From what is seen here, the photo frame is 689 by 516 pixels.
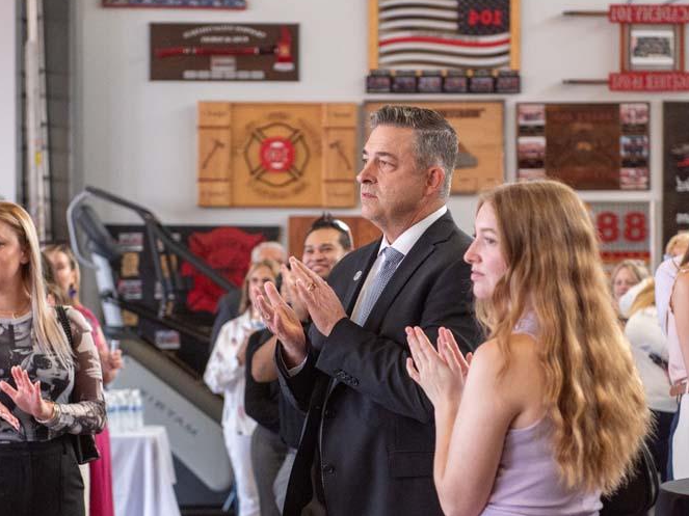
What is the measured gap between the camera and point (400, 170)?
308cm

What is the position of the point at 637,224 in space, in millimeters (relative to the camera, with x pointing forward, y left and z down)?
(10724, -2258, -257)

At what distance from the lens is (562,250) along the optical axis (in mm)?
2367

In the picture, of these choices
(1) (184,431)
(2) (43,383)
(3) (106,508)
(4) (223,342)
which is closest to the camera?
(2) (43,383)

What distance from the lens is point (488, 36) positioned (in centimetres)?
1076

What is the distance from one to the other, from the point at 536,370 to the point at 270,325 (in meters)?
0.89

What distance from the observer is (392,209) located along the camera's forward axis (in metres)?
3.09

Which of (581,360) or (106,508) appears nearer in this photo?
(581,360)

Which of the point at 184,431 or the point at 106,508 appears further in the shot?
the point at 184,431

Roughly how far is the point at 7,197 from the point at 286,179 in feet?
6.82

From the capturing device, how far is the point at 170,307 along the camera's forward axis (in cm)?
1037

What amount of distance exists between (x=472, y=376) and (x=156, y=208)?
8.54 metres

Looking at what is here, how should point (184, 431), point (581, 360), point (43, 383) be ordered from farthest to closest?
point (184, 431) > point (43, 383) > point (581, 360)

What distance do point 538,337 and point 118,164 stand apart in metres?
8.65

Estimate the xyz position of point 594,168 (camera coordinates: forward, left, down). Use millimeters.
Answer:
(10724, -1926, -687)

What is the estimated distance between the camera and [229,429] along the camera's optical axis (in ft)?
25.9

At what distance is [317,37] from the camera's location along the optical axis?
10.8 metres

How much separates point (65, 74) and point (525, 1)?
3.52 metres

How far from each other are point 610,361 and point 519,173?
8.46 metres

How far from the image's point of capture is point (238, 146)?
10.7m

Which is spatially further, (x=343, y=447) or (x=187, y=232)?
(x=187, y=232)

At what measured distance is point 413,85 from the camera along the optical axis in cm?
1076

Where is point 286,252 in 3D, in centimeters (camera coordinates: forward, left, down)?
(1067, 44, -4)
